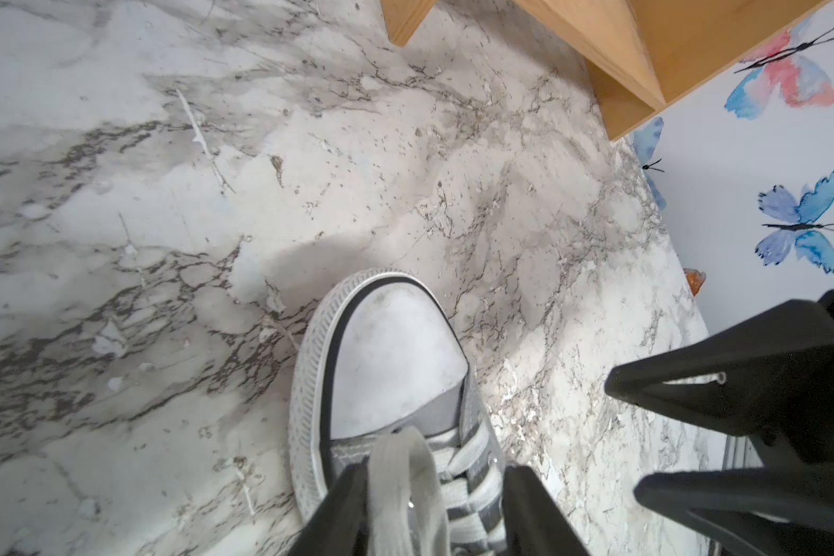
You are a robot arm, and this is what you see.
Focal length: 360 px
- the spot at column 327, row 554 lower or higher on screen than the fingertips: lower
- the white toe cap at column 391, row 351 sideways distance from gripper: left: 0.018 m
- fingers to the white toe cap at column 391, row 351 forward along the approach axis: 0.051 m
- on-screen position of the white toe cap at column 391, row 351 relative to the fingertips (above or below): above
